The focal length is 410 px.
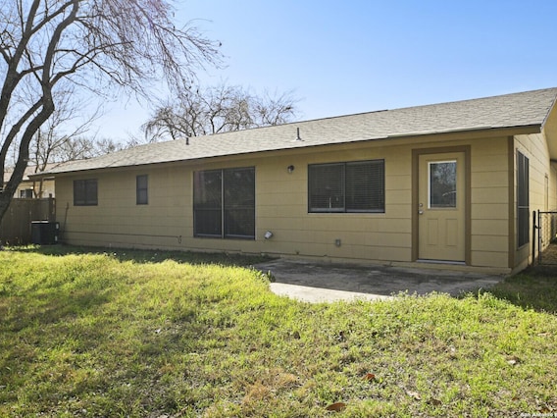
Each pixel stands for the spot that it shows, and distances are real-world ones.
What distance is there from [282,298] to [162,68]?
663cm

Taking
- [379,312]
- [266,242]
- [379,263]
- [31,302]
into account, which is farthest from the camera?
[266,242]

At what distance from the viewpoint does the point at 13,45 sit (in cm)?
1003

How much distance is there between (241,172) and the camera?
31.1ft

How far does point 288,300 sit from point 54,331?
240 cm

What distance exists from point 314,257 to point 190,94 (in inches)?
178

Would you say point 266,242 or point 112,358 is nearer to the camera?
point 112,358

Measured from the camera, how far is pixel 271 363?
310 cm

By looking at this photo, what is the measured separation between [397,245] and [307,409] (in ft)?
17.2

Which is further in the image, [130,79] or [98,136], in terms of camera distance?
[98,136]

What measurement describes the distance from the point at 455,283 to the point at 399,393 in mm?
3551

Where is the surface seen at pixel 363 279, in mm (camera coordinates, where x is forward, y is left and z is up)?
(6158, -1299, -1071)

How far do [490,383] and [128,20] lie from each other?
31.4 feet

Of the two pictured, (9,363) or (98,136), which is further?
(98,136)

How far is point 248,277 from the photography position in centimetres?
597

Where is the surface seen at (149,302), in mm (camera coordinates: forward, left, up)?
(4761, 1492, -1086)

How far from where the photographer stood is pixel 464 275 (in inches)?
248

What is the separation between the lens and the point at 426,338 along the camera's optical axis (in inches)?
134

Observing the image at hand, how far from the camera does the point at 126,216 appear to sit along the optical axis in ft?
39.3

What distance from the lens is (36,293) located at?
221 inches

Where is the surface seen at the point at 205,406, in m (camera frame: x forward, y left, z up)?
(2.58, 0.46, -1.25)

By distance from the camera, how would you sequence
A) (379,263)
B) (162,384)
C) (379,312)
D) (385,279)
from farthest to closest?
(379,263) → (385,279) → (379,312) → (162,384)

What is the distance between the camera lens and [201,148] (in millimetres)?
11046
